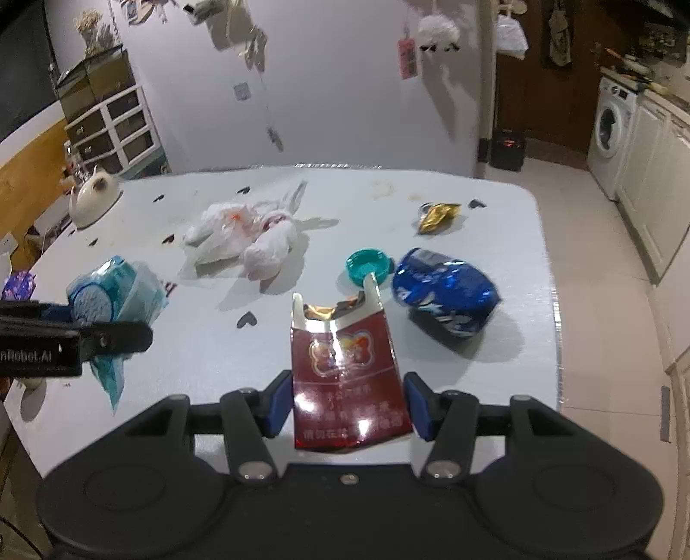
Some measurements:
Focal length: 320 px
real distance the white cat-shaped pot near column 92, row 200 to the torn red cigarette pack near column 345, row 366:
34.9 in.
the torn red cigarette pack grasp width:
1.7 in.
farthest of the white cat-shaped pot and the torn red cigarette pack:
The white cat-shaped pot.
